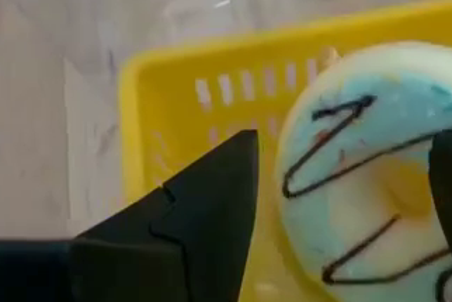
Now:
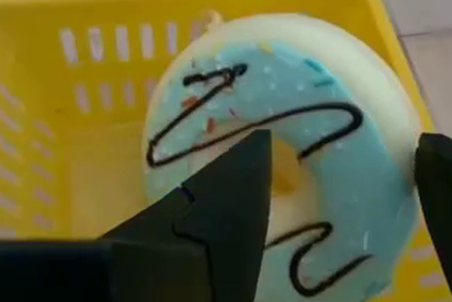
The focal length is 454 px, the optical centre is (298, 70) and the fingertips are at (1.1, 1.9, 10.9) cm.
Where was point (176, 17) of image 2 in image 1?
[294, 57]
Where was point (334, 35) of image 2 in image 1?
out of view
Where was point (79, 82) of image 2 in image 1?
[213, 124]
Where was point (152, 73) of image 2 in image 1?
[276, 110]
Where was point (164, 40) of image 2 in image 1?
[285, 78]
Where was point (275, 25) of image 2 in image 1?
[396, 56]
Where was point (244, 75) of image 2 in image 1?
[372, 106]
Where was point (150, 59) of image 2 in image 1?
[274, 97]
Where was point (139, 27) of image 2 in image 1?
[262, 69]
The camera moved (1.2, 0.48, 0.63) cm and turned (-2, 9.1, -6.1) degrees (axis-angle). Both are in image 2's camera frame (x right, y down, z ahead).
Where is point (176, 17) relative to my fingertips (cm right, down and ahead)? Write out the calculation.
In image 1: (294, 57)
Lens distortion: small
Without the rotation = (294, 57) rotated by (2, -9.1, 6.1) degrees = (224, 37)
Shift in x = 224 − 176 = 48 px
Pixels from centre = 224 − 298 = -74 px
Depth = (focal length × move right − pixels from centre × move ahead) ÷ shift = (454 × 1.2 − (-74) × 0.63) ÷ 48 = (544.8 − (-46.62)) ÷ 48 = 591.42 ÷ 48 = 12.3 cm
Right of the camera = (x − centre x) × depth ÷ focal length = (176 − 298) × 12.3 ÷ 454 = -3.3 cm
Down from the camera = (y − centre y) × depth ÷ focal length = (17 − 70) × 12.3 ÷ 454 = -1.4 cm
From the fingertips = (right, down, depth) − fingertips = (-3.3, -1.4, 12.3) − (1.1, 1.9, 10.9) = (-4.4, -3.3, 1.4) cm
Between the fingers? no
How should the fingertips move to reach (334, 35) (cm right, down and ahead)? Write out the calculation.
In image 1: out of view, so can't triangulate
Estimated depth ≈ 10.6 cm
Right of the camera = (x − centre x) × depth ÷ focal length = (334 − 298) × 10.6 ÷ 454 = 0.8 cm
Down from the camera = (y − centre y) × depth ÷ focal length = (35 − 70) × 10.6 ÷ 454 = -0.8 cm
From the fingertips = (right, down, depth) − fingertips = (0.8, -0.8, 10.6) − (1.1, 1.9, 10.9) = (-0.3, -2.7, -0.3) cm
Between the fingers? no
